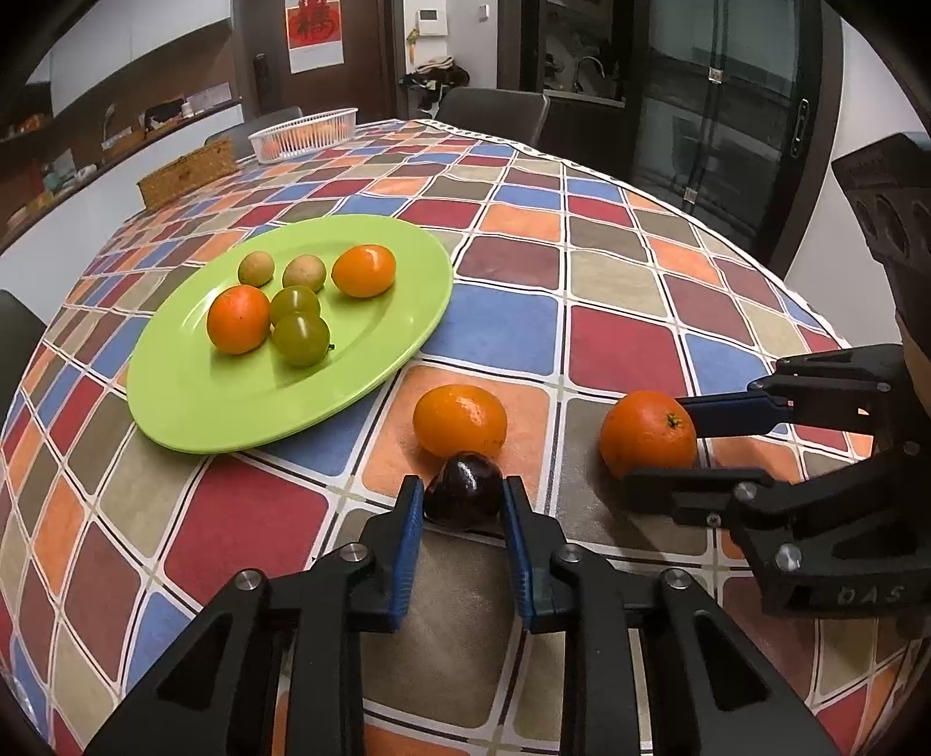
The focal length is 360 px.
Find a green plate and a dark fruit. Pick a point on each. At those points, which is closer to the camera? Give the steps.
Green plate: at (198, 400), depth ≈ 14.8 cm
Dark fruit: at (464, 497), depth ≈ 10.8 cm
Comparison: 10.8 < 14.8
Closer: dark fruit
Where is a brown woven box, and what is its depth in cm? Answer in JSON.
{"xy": [208, 164], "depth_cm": 53.3}
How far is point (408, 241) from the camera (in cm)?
22.1
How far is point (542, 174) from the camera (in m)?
0.396
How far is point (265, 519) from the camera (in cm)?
12.2
